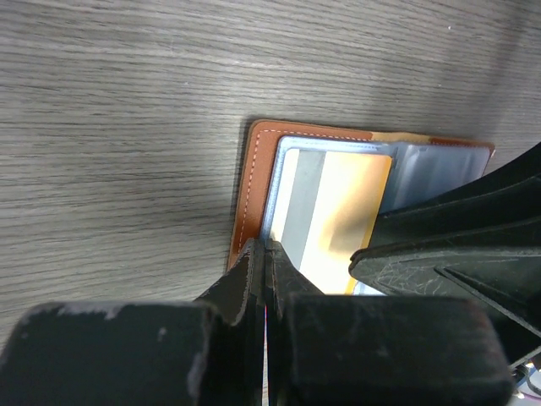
distance from the point at <120, 232> to the point at <87, 160> (cm) = 3
distance from the point at <189, 30> to the point at <68, 182> (cm) = 6
distance from the point at <94, 385> to the point at <486, 263> (cm) = 15
the point at <189, 30> distance from viewpoint (cm) = 11
distance camera to the point at <454, 123> (cm) = 18
the point at <94, 385> distance to camera (cm) = 3
measured depth of the point at <68, 182> (cm) = 11
